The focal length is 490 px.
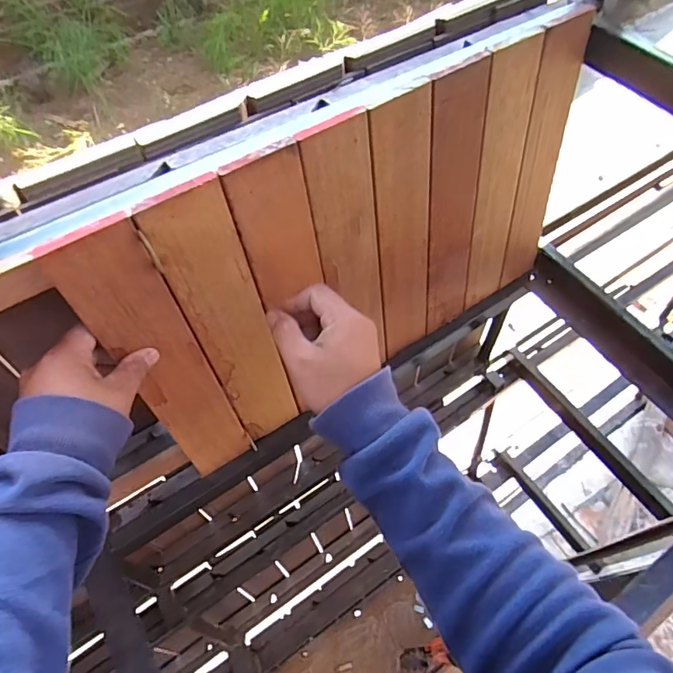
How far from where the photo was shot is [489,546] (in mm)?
330

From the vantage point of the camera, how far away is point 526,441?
1.159 meters

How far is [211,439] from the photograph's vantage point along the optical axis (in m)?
0.536

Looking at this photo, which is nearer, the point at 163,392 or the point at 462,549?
the point at 462,549

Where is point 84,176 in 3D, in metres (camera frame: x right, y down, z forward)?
(-0.193, -0.123, 0.376)

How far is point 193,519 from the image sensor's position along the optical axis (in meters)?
0.719

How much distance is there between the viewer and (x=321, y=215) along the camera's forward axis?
1.413 ft

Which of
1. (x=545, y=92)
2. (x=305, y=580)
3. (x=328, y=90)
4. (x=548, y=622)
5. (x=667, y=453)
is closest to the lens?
(x=548, y=622)

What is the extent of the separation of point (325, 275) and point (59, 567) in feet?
1.034

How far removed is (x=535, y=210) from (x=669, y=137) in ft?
1.374

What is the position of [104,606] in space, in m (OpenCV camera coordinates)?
(-0.240, 0.280, 0.507)

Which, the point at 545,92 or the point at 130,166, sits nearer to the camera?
the point at 130,166

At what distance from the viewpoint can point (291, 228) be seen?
42.2 centimetres

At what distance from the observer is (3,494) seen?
0.291m

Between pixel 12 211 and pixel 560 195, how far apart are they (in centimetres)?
99.2

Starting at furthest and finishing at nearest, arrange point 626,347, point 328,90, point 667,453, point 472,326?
point 667,453 > point 472,326 > point 626,347 > point 328,90

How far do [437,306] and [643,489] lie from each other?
448 millimetres

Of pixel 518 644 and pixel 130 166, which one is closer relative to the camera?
pixel 518 644

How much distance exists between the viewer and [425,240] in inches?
21.26

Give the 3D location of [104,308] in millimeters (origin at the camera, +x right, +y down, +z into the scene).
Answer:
(-174, -21, 367)

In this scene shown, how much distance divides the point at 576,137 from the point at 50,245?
1048mm

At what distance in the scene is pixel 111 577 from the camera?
0.517m

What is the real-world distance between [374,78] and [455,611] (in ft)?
1.439
